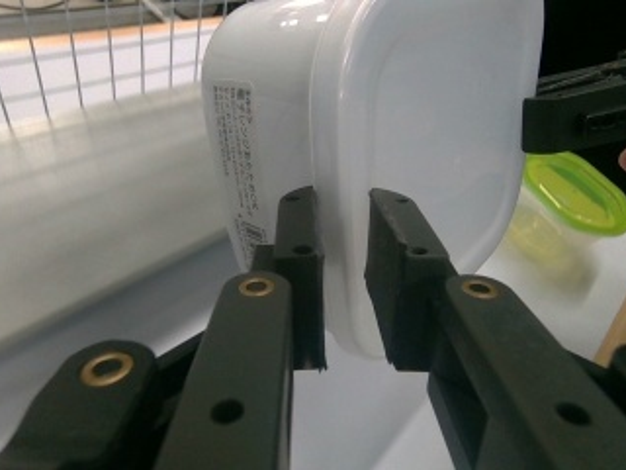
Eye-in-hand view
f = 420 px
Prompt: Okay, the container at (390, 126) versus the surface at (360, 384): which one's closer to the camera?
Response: the container at (390, 126)

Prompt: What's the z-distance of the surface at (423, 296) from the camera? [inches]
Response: around 3.3 inches

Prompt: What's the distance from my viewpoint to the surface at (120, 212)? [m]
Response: around 0.271 metres

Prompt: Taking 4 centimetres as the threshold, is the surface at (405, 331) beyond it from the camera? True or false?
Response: true

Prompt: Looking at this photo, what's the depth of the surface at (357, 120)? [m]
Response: around 0.115 metres

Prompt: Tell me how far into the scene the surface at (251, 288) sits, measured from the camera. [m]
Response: around 0.077 metres

